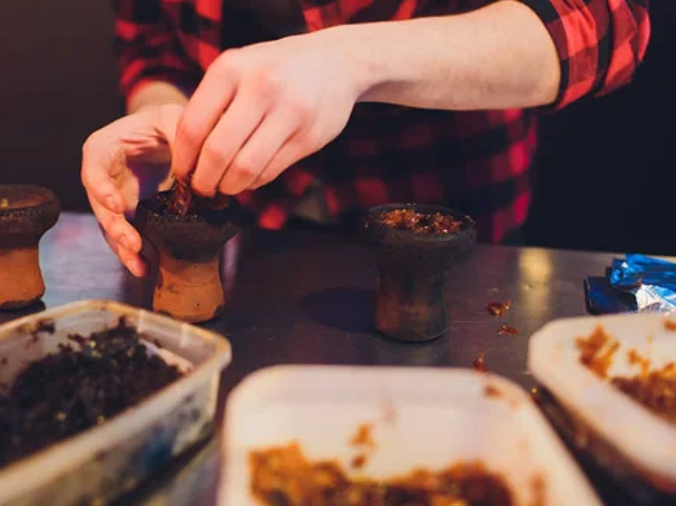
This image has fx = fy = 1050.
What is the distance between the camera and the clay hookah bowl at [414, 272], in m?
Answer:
The camera sees the clay hookah bowl at [414, 272] at a depth of 0.707 m.
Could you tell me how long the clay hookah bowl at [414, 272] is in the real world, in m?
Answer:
The estimate for the length of the clay hookah bowl at [414, 272] is 0.093 m.
